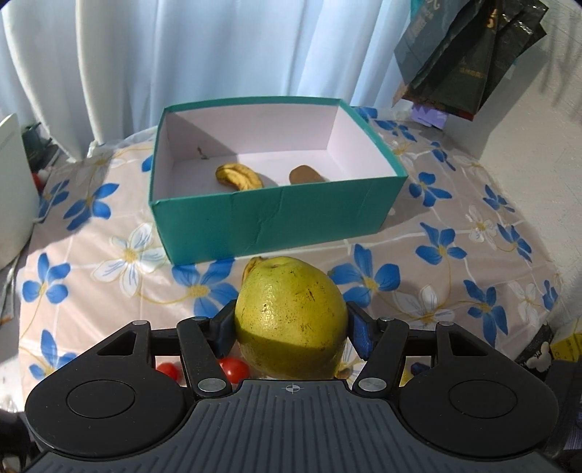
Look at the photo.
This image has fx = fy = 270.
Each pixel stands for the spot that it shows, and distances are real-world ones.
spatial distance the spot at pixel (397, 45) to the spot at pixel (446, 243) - 513 mm
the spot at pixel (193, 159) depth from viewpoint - 423 mm
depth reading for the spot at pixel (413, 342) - 86 mm
